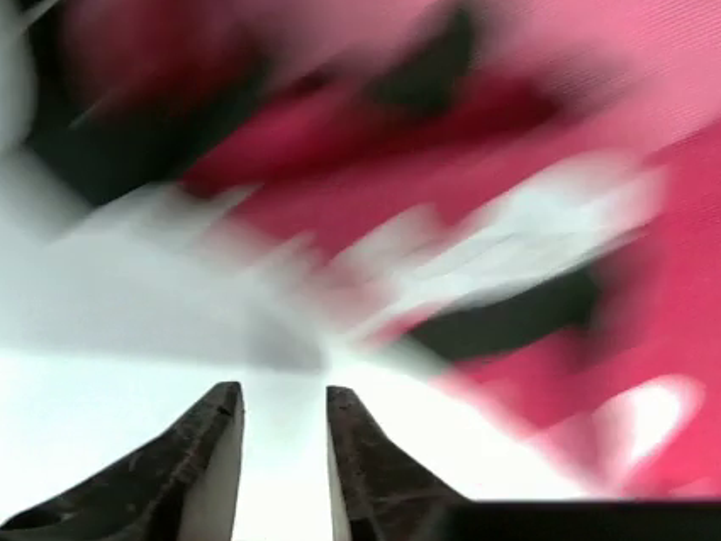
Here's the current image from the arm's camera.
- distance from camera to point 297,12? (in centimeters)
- The range from the camera to point 297,12 is 12.1cm.
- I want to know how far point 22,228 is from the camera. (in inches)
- Point 22,228 lies at roughly 5.6in from the camera.
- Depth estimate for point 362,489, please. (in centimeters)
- Point 362,489 sits 8.6cm from the camera.
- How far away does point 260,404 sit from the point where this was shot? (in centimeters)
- Point 260,404 has a depth from the camera of 16.3cm.
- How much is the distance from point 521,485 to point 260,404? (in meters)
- distance from point 521,485 to point 260,404 is roughly 0.072m
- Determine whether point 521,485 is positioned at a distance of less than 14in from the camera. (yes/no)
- Yes.
